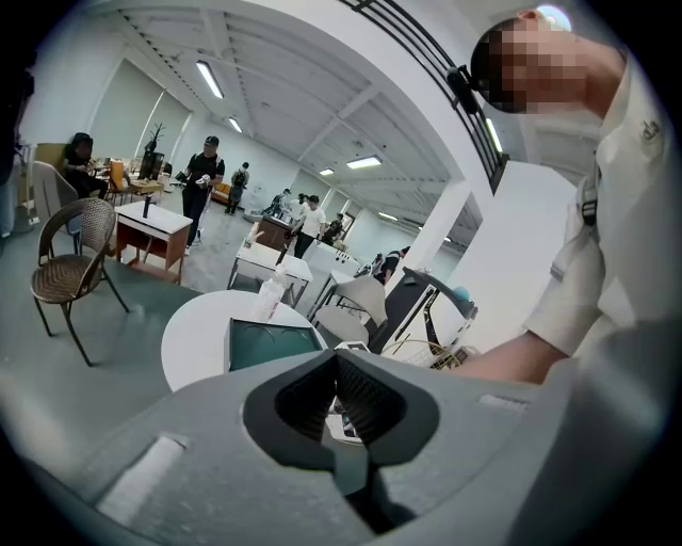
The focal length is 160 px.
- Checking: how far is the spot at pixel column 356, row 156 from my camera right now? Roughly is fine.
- Approx. 3.2 m.
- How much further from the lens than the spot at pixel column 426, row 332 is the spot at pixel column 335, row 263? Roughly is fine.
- Approx. 3.0 m.
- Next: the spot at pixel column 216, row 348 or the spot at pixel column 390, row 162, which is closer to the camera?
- The spot at pixel column 216, row 348.
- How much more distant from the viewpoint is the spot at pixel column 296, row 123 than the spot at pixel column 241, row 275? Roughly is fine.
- Approx. 1.1 m.
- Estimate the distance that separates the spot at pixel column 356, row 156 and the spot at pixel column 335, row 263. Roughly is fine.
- Approx. 2.7 m.
